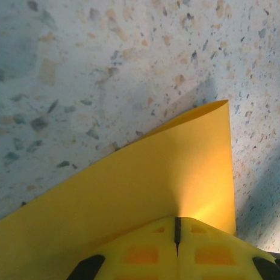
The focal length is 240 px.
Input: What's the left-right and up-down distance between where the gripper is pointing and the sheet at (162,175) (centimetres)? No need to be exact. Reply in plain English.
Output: For the TCP to aim directly at the sheet at (162,175), the required in-plane correction is 1 cm to the left and 3 cm up.
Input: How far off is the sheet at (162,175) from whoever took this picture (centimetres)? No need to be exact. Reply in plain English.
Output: The sheet at (162,175) is at a depth of 8 cm.
